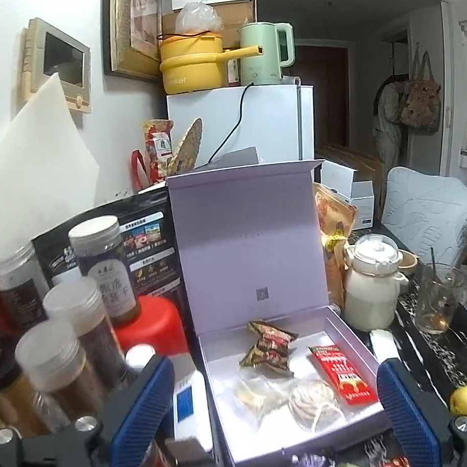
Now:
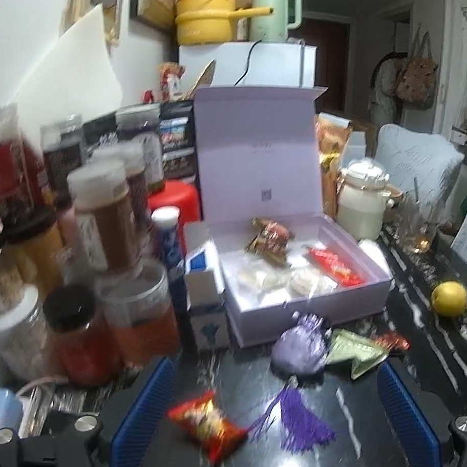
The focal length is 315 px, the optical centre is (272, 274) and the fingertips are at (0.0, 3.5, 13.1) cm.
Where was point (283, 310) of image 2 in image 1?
[282, 454]
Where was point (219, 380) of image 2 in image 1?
out of view
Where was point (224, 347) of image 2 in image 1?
out of view
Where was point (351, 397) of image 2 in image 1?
out of view
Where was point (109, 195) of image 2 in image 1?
[63, 377]
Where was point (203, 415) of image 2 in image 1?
out of view
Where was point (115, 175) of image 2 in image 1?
[65, 353]
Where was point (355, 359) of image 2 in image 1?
out of view
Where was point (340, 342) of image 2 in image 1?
out of view
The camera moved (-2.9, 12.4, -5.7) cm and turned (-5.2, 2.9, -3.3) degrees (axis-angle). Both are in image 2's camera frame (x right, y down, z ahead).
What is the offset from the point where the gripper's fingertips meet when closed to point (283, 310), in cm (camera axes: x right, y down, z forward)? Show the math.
Match in image 1: (282, 454)
Lens distortion: too large to triangulate
Depth ≈ 37.3 cm
Right of the camera = (x − centre x) × depth / focal length = (283 − 272) × 37.3 / 315 = 1.3 cm
Down from the camera = (y − centre y) × depth / focal length = (310 − 274) × 37.3 / 315 = 4.3 cm
From the fingertips = (right, down, depth) − fingertips = (1.3, 4.3, 37.3) − (0.0, 3.5, 13.1) = (1.3, 0.8, 24.2) cm
Between the fingers? no
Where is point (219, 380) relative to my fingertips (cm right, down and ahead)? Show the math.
Match in image 1: out of view, so can't triangulate
Depth ≈ 34.2 cm
Right of the camera ≈ -6.0 cm
Down from the camera ≈ 12.0 cm
From the fingertips = (right, down, depth) − fingertips = (-6.0, 12.0, 34.2) − (0.0, 3.5, 13.1) = (-6.0, 8.5, 21.1) cm
Between the fingers? no
